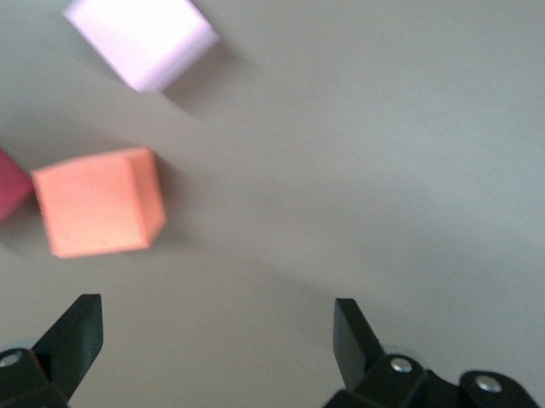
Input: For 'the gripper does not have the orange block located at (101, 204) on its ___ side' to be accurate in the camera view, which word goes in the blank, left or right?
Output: right
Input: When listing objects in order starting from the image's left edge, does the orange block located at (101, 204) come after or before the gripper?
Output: before
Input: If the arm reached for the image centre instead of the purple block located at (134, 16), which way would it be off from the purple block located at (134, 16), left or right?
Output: right
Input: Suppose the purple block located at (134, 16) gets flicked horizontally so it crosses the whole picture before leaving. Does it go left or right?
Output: right
